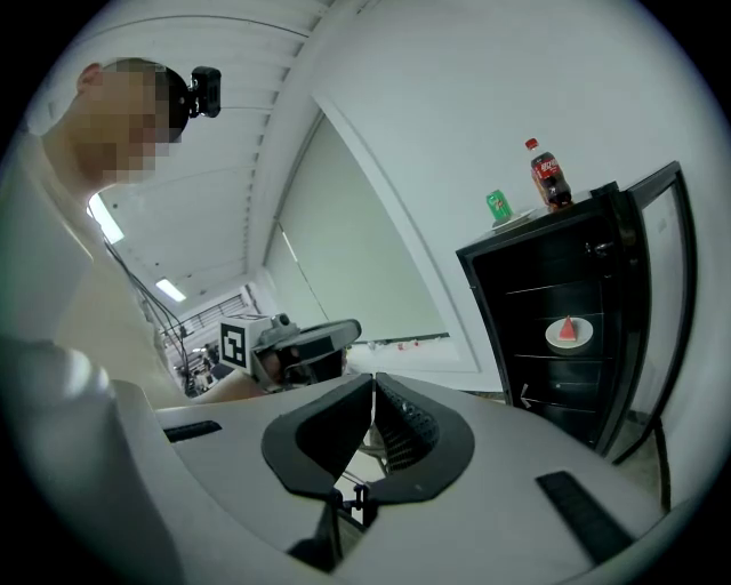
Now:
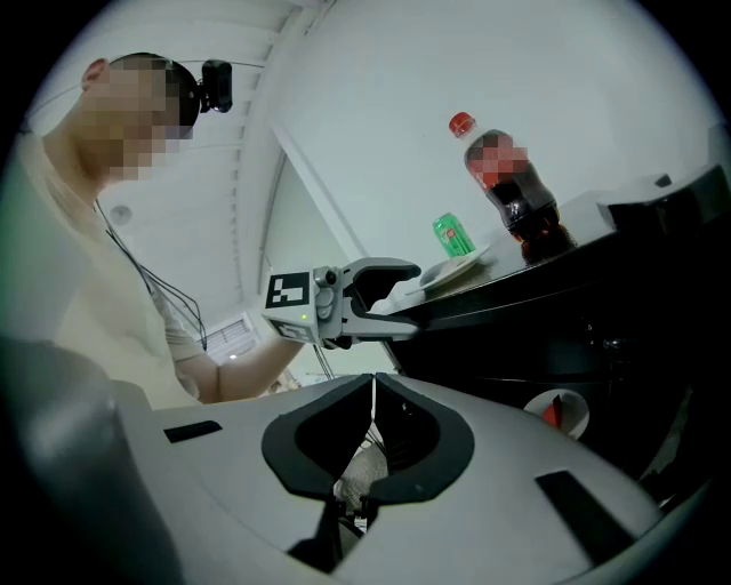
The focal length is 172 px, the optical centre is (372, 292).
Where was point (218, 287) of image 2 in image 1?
[224, 257]
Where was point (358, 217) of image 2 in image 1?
[408, 186]
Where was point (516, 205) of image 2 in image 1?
[553, 188]
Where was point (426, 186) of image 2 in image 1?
[475, 169]
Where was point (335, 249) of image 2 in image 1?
[369, 216]
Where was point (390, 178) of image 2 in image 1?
[444, 158]
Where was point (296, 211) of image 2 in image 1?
[327, 179]
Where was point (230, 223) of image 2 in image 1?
[245, 189]
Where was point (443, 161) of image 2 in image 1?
[491, 153]
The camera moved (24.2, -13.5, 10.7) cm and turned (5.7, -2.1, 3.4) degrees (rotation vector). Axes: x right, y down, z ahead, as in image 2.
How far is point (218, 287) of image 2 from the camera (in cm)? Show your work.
In image 1: (224, 257)
Lens distortion: too large to triangulate
Estimated depth: about 267.2 cm
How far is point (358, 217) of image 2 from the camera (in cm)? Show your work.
In image 1: (408, 186)
Lens distortion: too large to triangulate
Estimated depth: about 70.7 cm
